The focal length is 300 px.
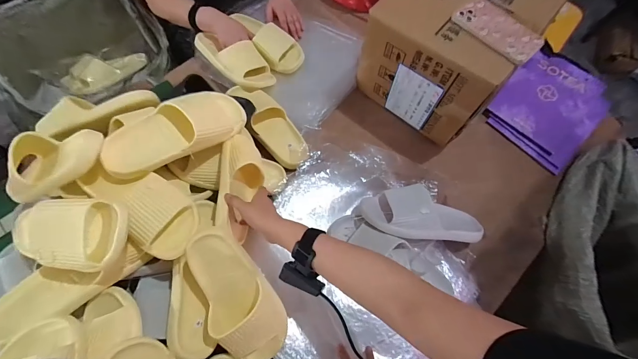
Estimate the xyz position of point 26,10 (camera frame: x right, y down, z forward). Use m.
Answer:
(-0.828, -0.480, 0.840)

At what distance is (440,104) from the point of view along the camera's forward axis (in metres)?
0.619

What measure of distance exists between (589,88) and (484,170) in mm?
345

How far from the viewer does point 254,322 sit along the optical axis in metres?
0.496

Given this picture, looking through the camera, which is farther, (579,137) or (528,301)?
(579,137)

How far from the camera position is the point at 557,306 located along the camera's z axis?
0.587m

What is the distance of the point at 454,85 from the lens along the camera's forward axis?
1.827 ft

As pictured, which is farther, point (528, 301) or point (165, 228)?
point (528, 301)

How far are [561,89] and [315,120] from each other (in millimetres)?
595

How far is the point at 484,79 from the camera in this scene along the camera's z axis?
0.504 m

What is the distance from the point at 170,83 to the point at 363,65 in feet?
1.594

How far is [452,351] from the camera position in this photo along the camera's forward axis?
27.5cm

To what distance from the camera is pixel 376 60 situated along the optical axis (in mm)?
642

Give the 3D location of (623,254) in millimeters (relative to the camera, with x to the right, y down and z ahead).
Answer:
(697, 171, 678)

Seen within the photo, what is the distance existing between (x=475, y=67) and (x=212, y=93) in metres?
0.468

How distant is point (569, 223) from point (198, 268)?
2.334 feet

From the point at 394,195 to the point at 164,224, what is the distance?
414 millimetres

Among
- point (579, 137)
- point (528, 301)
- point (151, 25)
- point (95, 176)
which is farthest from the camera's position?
point (151, 25)

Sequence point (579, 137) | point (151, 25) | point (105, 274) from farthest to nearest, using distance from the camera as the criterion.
point (151, 25), point (579, 137), point (105, 274)

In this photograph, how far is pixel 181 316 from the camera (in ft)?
1.525

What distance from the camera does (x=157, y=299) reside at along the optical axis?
0.498m

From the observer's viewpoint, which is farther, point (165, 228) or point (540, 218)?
point (540, 218)

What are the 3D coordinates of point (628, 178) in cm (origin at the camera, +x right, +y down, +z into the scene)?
(61.6, -0.2, 59.1)
